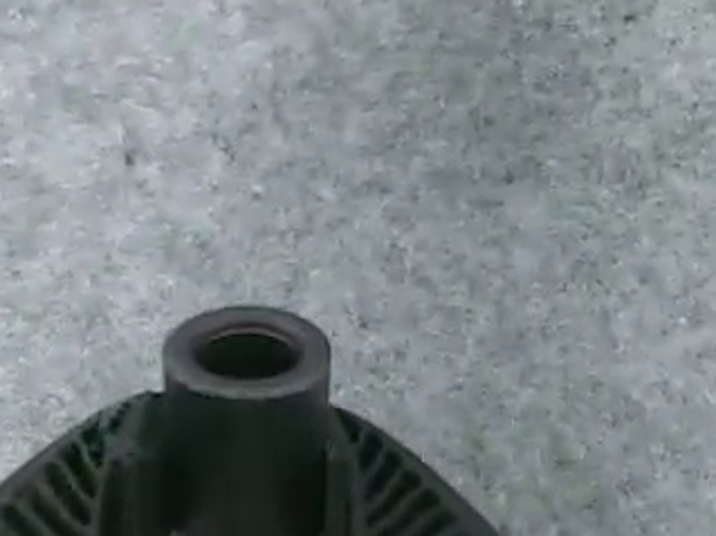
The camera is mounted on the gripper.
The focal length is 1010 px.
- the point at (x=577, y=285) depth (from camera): 28.1 centimetres
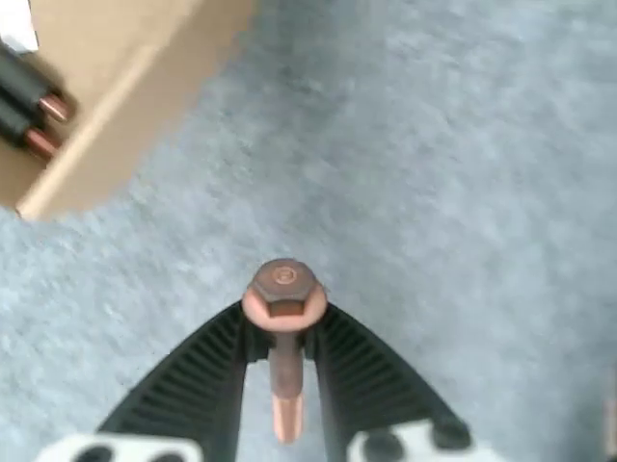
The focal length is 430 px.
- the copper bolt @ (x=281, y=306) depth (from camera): 11.2 centimetres
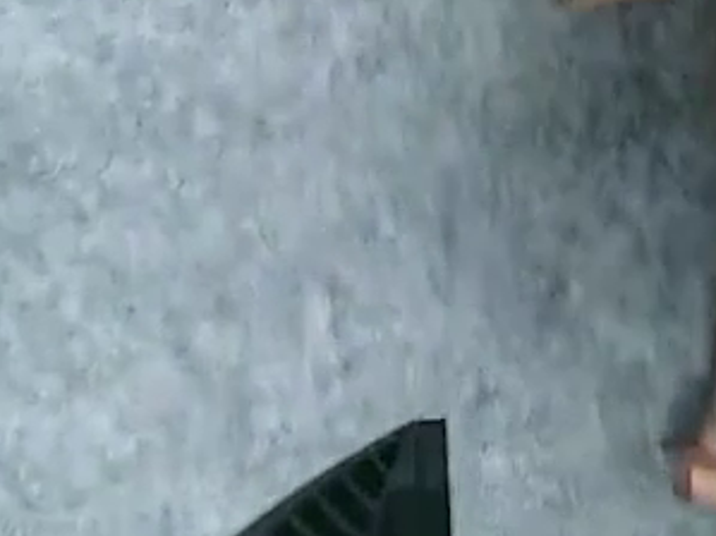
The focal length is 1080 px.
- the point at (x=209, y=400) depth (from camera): 18.0 centimetres
